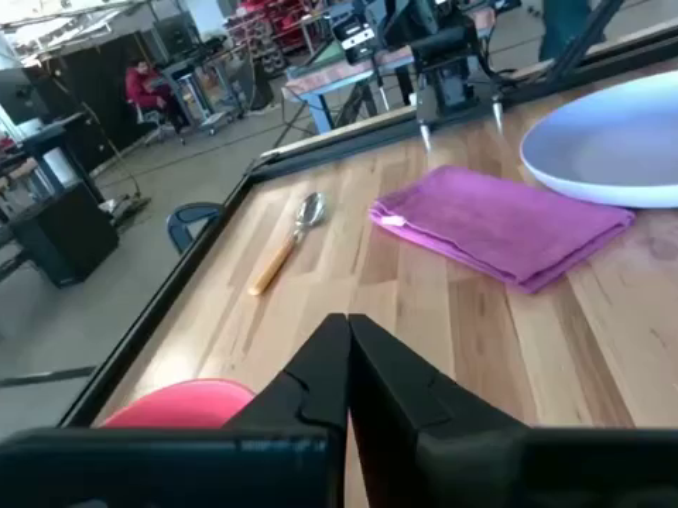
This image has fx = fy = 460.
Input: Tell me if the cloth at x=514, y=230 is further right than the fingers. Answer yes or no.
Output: yes
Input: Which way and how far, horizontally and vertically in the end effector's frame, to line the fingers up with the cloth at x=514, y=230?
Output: right: 16.6 cm, then down: 5.8 cm
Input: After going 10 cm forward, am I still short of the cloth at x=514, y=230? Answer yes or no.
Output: yes
